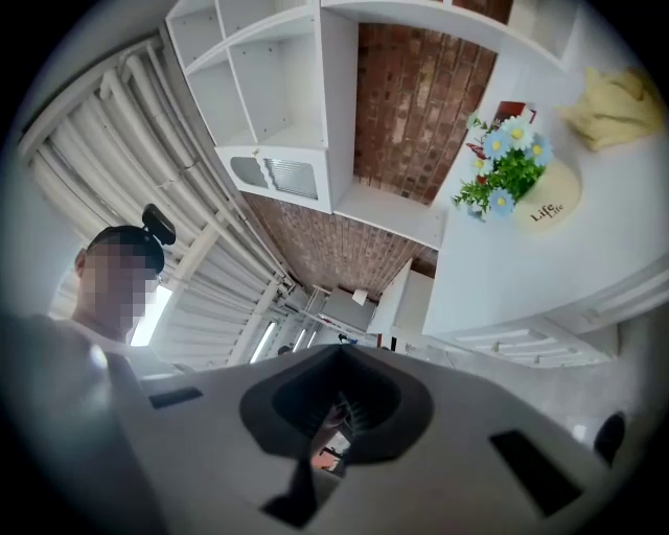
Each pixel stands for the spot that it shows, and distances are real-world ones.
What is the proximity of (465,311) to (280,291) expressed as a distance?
3.72 meters

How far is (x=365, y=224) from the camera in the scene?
1173mm

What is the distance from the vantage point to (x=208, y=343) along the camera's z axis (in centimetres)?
204.3

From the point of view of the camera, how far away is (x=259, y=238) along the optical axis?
6.549 ft

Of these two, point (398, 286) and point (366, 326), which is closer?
point (398, 286)

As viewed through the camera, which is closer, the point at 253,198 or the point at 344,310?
the point at 253,198

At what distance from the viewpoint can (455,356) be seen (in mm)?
1091

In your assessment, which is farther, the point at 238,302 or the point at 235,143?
the point at 238,302

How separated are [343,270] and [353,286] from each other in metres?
0.51

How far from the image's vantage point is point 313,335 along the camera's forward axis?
4265 mm

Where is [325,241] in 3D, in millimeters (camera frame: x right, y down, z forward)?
(-150, -247, 1653)

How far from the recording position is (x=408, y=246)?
116.3 cm

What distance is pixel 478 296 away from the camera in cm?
28.8

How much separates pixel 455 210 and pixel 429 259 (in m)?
0.66

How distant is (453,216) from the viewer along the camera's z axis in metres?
0.58

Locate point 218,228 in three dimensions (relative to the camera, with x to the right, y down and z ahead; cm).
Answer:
(-122.7, -37.6, 136.3)

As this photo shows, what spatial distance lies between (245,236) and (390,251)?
1663mm
